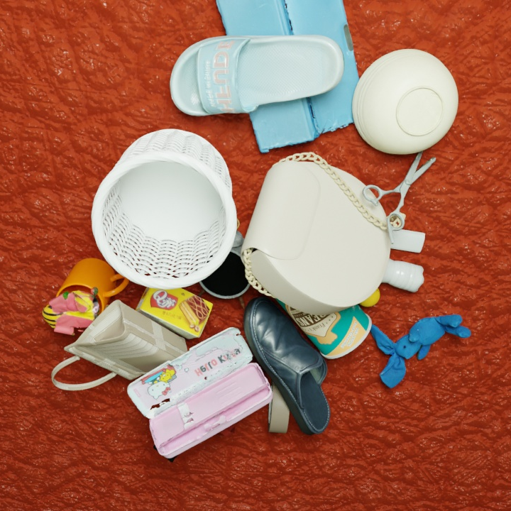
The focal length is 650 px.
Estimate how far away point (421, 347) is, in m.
1.048
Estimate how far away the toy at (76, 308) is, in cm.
99.6
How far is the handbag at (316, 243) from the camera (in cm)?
94.0
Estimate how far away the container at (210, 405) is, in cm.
111.5
